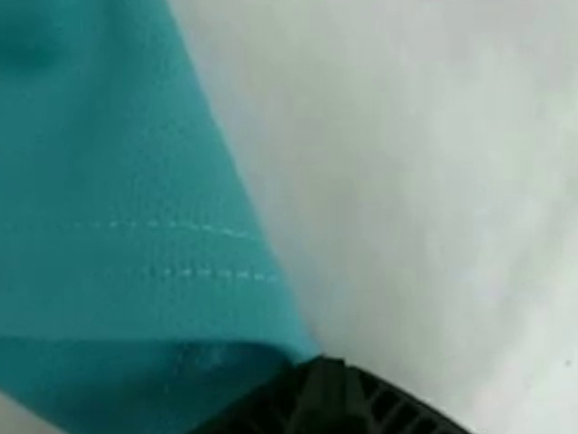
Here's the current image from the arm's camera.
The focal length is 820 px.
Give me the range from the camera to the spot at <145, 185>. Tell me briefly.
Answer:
The distance between the lens and the spot at <145, 185> is 0.115 metres.
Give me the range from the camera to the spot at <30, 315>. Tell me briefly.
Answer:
The distance between the lens and the spot at <30, 315> is 0.117 metres.
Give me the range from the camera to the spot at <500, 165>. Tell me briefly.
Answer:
The distance between the lens and the spot at <500, 165> is 0.115 metres.
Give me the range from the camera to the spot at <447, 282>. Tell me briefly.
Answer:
The distance between the lens and the spot at <447, 282> is 0.120 metres.
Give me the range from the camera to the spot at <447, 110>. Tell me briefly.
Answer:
The distance between the lens and the spot at <447, 110> is 0.116 metres.
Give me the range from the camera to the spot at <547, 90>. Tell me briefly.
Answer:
The distance between the lens and the spot at <547, 90> is 0.113 metres.
